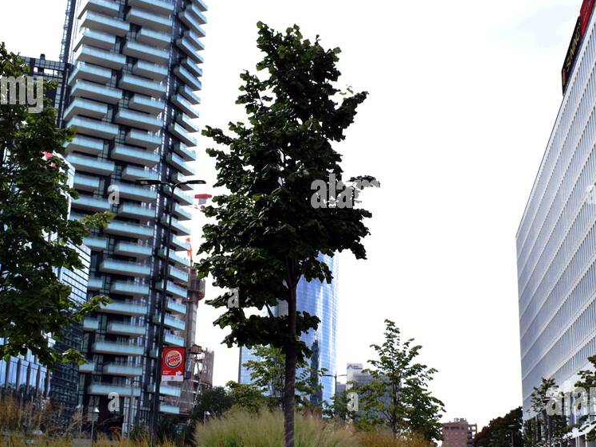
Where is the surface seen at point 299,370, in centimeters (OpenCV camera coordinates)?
(11, 929, 4686)

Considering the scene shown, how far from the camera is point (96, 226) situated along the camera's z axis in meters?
14.2

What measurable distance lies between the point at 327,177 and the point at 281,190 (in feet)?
3.05

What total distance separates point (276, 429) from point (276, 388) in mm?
19786

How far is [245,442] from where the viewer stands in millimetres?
14051

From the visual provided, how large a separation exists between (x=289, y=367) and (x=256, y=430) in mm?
4428

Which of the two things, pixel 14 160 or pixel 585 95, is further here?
pixel 585 95

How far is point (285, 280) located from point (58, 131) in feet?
18.3

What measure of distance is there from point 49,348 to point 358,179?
247 inches

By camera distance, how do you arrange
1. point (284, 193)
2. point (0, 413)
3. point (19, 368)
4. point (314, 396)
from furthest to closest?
point (19, 368) → point (314, 396) → point (0, 413) → point (284, 193)

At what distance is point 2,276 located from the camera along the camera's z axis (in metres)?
13.4

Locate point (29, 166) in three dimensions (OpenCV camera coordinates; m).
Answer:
(-4.62, -0.97, 13.23)

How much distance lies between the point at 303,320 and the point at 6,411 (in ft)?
25.3

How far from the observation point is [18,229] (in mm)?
12543

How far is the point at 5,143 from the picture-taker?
13433 millimetres

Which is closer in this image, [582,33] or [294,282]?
[294,282]

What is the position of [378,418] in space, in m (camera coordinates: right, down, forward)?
(3.57, 8.68, 32.79)

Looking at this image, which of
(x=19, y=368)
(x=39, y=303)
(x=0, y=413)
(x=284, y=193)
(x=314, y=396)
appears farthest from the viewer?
(x=19, y=368)

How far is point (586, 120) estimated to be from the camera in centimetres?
7436

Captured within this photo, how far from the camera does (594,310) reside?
71946 mm

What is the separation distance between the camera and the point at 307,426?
1421cm

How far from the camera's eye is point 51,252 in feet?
42.5

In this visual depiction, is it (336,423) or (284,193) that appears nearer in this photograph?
(284,193)
